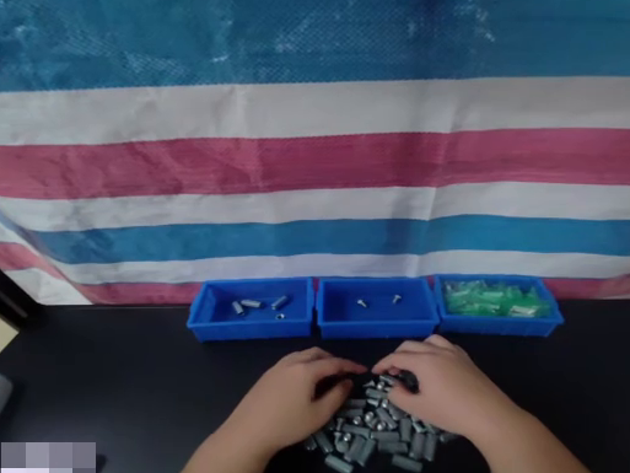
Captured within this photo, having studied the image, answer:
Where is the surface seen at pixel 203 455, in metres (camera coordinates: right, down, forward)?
(-0.087, 0.231, 0.309)

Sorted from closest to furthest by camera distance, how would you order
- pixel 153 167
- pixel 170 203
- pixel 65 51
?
pixel 65 51
pixel 153 167
pixel 170 203

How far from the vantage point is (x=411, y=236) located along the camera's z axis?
0.448 meters

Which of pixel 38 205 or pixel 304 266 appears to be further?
pixel 304 266

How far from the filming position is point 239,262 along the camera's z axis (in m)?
0.505

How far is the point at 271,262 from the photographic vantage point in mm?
501

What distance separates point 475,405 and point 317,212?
0.283 metres

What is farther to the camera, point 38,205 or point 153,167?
point 38,205

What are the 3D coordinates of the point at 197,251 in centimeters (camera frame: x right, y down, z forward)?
(-14.0, 2.5, 48.4)

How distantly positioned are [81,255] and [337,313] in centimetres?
32.4

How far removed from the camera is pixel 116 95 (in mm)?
315

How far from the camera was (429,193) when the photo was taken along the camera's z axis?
399 millimetres

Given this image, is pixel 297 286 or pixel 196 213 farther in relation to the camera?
pixel 297 286

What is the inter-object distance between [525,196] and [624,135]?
108 mm

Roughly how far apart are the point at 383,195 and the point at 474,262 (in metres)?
0.188

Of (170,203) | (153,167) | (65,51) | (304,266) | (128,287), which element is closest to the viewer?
(65,51)

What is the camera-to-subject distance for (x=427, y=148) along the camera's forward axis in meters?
0.349

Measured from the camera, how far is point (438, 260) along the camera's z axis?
1.592 feet

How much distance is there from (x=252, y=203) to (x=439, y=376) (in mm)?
288

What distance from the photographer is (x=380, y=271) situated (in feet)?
1.679

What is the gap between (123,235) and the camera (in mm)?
463

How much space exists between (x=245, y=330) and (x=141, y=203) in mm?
225

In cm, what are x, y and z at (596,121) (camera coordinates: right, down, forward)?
(25.2, -13.5, 32.4)
